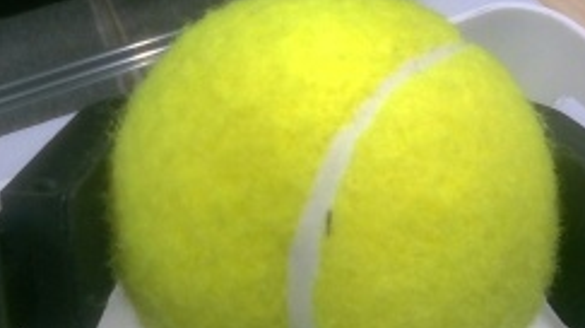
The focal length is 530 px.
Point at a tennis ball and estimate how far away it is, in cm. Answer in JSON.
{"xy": [335, 194], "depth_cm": 6.1}
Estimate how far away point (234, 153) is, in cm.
6.3
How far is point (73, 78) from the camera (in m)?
1.182
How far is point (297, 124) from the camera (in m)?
0.062
